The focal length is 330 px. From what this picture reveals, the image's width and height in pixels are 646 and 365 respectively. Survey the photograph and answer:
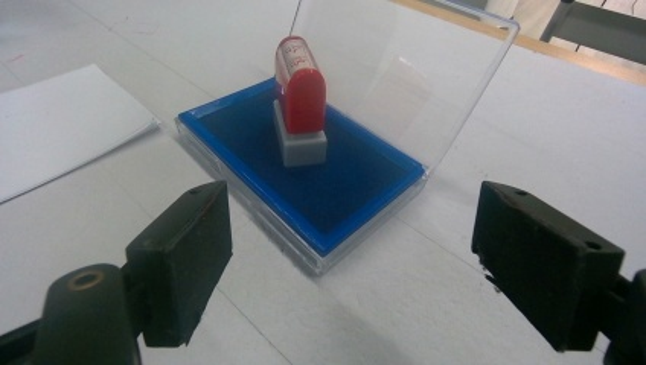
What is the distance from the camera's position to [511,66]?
12.81 inches

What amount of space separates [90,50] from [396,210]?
0.978ft

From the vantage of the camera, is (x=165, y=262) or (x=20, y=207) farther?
(x=20, y=207)

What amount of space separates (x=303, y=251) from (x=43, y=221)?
5.23 inches

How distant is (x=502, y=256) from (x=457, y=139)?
17.0cm

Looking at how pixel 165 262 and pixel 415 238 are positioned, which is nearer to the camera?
pixel 165 262

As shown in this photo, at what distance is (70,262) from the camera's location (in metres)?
0.152

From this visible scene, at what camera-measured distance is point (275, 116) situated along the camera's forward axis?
19.9 centimetres

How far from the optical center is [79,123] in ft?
0.707

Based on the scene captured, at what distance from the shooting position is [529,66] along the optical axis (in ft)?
1.079

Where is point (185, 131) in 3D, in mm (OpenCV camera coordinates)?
(-86, -32, 207)

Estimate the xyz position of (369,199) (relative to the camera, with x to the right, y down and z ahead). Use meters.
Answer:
(0.024, 0.009, 0.171)

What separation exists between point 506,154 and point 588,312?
0.187 metres

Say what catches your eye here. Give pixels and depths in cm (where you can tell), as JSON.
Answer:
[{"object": "red stamp", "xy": [299, 98], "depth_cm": 16.0}, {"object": "raised clear lid", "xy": [404, 69]}]

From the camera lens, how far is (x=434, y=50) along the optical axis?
18.8 cm

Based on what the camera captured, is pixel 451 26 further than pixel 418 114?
No

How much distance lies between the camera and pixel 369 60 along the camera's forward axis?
0.701ft

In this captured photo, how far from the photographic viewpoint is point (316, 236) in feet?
0.499
